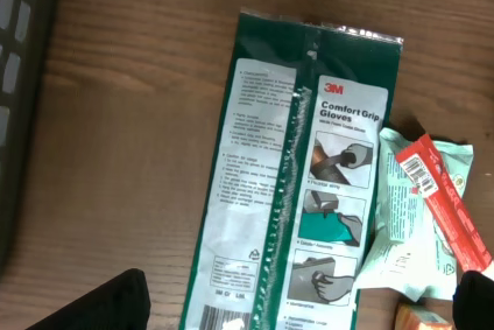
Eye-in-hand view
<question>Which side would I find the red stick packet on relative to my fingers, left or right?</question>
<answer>Right.</answer>
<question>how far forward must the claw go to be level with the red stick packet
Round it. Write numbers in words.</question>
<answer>Nineteen centimetres.</answer>
